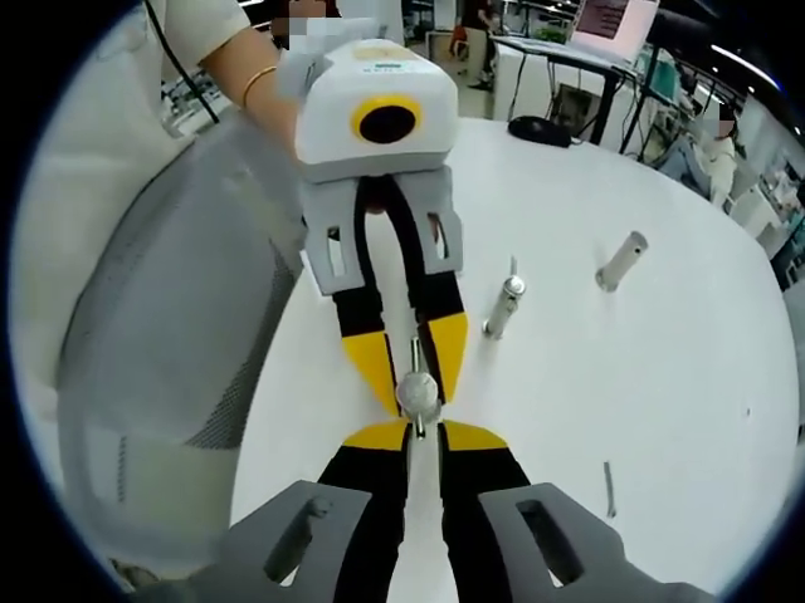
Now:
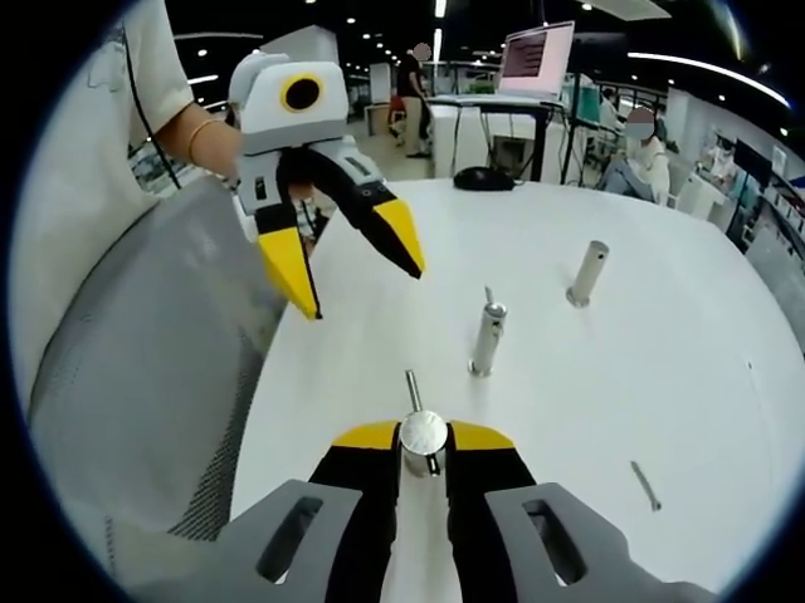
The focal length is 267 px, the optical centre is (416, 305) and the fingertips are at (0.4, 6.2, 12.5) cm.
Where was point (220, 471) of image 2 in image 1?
[242, 386]
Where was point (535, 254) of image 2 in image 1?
[575, 224]
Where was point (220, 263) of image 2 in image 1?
[261, 184]
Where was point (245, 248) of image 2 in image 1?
[288, 168]
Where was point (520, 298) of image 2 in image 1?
[546, 270]
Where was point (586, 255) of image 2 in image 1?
[624, 244]
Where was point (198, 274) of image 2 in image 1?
[235, 198]
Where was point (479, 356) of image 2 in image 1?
[494, 319]
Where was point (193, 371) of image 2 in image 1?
[224, 291]
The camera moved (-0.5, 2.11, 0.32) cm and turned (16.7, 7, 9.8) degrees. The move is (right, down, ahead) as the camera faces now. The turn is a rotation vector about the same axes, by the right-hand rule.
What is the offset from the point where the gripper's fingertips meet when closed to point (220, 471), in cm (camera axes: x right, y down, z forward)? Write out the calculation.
Same point in image 1: (242, 386)
Lens distortion: too large to triangulate
Depth by eye ≈ 17.4 cm
Right of the camera ≈ -19.8 cm
Down from the camera ≈ 16.9 cm
From the fingertips = (right, down, depth) - fingertips = (-19.8, 16.9, 17.4) - (0.4, 6.2, 12.5) = (-20.2, 10.7, 4.9) cm
Would closing now pinch that exact spot? no
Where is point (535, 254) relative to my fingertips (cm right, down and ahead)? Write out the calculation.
Same point in image 1: (575, 224)
Lens distortion: too large to triangulate
Depth by eye ≈ 28.7 cm
Right of the camera ≈ 13.9 cm
Down from the camera ≈ -6.0 cm
From the fingertips = (right, down, depth) - fingertips = (13.9, -6.0, 28.7) - (0.4, 6.2, 12.5) = (13.5, -12.2, 16.2) cm
Would closing now pinch that exact spot? no
